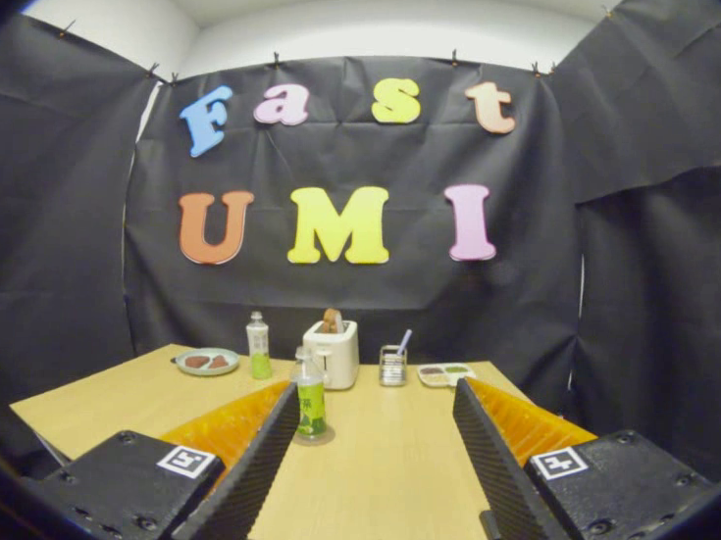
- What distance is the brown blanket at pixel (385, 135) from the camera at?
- not visible
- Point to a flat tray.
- (444, 373)
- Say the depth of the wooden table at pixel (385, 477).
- 39.6 centimetres
